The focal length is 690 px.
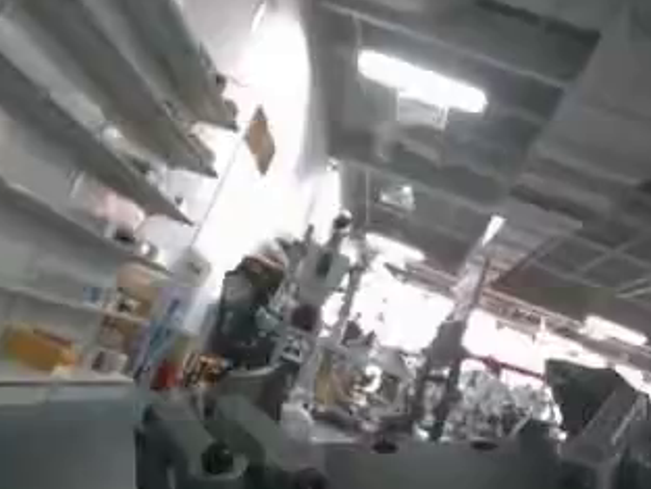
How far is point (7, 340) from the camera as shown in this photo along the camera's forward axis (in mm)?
3262

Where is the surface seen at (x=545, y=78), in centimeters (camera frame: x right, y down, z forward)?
(179.8, -135.2, 540.9)

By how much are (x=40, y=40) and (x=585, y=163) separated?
4971 mm

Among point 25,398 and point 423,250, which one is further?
point 423,250

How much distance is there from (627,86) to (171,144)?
310.7 centimetres

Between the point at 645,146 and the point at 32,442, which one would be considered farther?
the point at 645,146

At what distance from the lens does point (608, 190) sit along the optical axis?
21.770 ft

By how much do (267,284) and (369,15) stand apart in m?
2.58

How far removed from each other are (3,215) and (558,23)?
4.34 m

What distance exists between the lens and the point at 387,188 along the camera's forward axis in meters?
9.53

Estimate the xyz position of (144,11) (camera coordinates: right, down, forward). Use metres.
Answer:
(-0.750, -0.977, 2.927)

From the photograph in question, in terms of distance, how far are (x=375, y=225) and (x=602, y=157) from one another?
4191 mm

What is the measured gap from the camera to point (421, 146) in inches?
330.22

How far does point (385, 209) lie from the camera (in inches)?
377.30

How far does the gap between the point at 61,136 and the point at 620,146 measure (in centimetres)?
443.4

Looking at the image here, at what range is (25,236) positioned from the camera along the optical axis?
3038 millimetres

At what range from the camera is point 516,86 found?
6.23 m

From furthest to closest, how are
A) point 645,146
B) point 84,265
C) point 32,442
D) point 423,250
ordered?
point 423,250 > point 645,146 > point 84,265 > point 32,442

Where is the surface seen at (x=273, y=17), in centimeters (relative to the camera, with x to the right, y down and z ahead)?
(-38.1, -171.1, 519.4)

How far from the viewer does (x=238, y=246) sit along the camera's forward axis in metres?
6.43

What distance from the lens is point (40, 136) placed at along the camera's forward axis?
2841 millimetres

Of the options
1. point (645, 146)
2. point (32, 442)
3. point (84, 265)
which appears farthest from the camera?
point (645, 146)

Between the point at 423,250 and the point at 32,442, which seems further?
the point at 423,250
